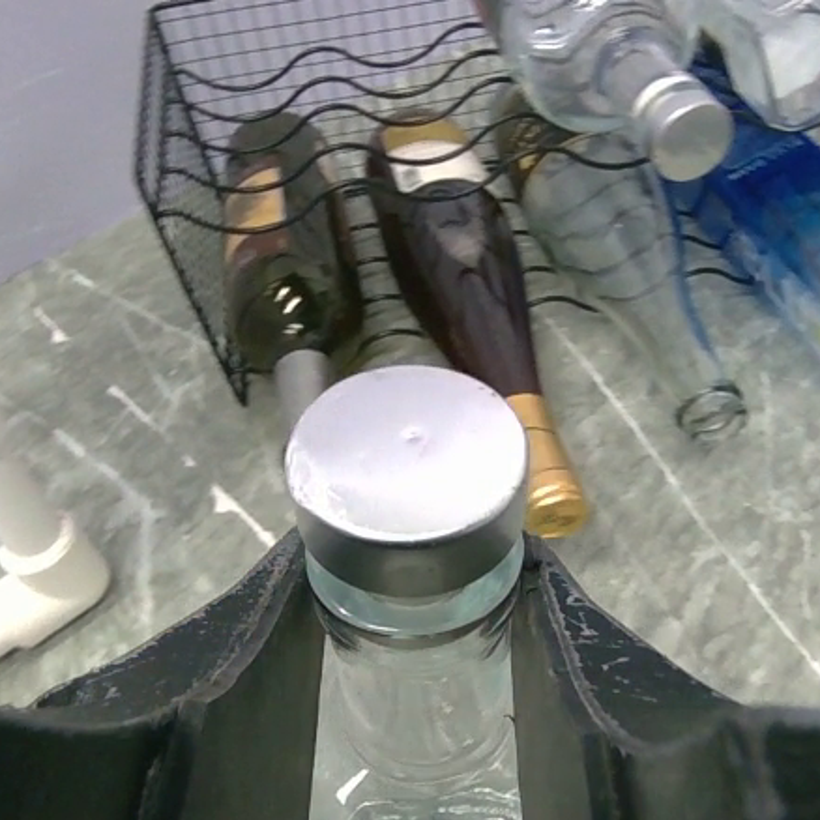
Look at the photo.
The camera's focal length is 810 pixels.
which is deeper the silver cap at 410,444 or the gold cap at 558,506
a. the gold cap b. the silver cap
a
